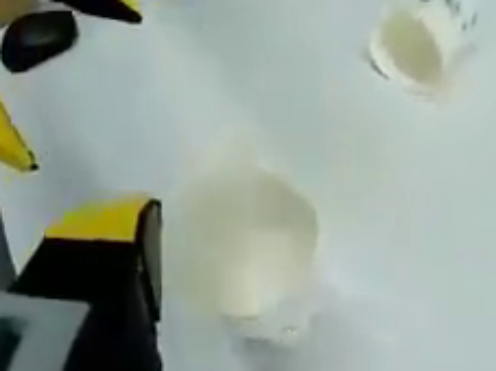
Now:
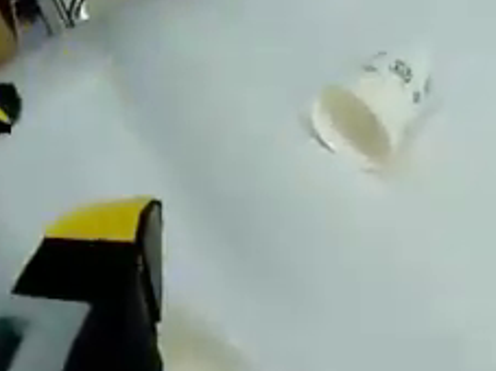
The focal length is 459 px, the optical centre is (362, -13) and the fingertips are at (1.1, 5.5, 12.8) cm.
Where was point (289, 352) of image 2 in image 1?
[346, 253]
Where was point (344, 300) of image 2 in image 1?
[398, 206]
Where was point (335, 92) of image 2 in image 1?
[397, 17]
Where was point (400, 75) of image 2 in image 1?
[451, 8]
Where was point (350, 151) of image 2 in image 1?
[402, 77]
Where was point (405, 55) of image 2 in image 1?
out of view
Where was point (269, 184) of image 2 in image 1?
[329, 102]
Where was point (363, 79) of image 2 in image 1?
[419, 8]
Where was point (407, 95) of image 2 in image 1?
[457, 26]
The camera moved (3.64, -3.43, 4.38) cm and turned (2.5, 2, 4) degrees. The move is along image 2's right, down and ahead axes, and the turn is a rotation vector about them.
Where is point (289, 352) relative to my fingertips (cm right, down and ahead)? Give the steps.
Match in image 1: (346, 253)
Lens distortion: too large to triangulate
Depth by eye ≈ 20.4 cm
Right of the camera ≈ -4.3 cm
Down from the camera ≈ 21.5 cm
Offset = (right, down, depth) - fingertips = (-4.3, 21.5, 20.4) - (1.1, 5.5, 12.8) = (-5.4, 16.0, 7.6) cm
Would closing now pinch that exact spot? no
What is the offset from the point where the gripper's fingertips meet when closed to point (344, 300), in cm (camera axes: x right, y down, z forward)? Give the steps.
Match in image 1: (398, 206)
Lens distortion: too large to triangulate
Depth by eye ≈ 23.4 cm
Right of the camera ≈ -1.1 cm
Down from the camera ≈ 19.2 cm
Offset = (right, down, depth) - fingertips = (-1.1, 19.2, 23.4) - (1.1, 5.5, 12.8) = (-2.2, 13.7, 10.6) cm
Would closing now pinch that exact spot? no
